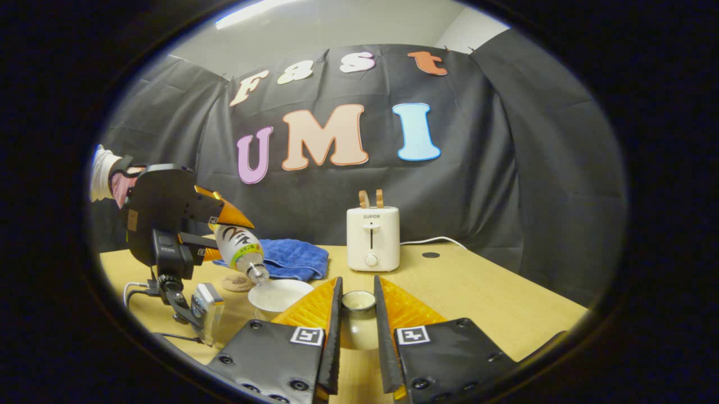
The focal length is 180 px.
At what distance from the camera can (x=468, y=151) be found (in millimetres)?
669

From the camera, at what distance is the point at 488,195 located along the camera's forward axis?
0.675 m

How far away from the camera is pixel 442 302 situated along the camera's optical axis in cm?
23.8

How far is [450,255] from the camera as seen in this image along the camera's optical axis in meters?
0.497

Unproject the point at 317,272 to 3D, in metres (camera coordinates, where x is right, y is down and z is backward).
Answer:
(-0.096, 0.175, -0.379)

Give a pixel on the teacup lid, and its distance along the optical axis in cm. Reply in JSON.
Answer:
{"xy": [358, 301], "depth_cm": 11.7}

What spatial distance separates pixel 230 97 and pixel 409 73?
1.277m

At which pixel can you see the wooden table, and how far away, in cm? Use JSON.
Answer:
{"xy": [494, 291], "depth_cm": 22.7}

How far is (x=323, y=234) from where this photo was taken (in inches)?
31.62

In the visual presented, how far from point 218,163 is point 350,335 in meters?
1.202

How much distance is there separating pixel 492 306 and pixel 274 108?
120.3cm

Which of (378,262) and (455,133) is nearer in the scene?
(378,262)

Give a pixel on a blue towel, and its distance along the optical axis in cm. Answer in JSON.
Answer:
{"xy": [295, 258], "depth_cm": 41.6}

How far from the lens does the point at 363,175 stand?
2.473 ft

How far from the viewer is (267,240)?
1.733 ft

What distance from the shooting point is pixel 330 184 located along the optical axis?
77.0 centimetres

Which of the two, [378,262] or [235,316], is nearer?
[235,316]

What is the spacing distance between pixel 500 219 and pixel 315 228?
911mm

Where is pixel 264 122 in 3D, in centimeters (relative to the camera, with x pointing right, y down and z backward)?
(-52.5, -52.4, -79.0)

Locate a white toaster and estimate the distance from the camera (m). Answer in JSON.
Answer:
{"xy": [372, 238], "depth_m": 0.406}

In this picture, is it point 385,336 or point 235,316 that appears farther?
point 235,316
